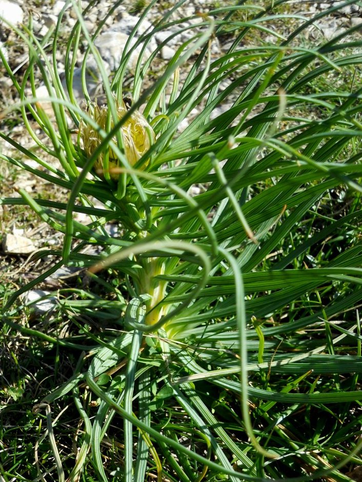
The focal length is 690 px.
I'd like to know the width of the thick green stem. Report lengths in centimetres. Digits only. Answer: 1.1
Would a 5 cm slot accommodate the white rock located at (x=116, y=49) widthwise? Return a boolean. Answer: True
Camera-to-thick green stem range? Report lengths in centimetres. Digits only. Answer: 31.0
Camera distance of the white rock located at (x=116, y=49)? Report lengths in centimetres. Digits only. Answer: 49.6
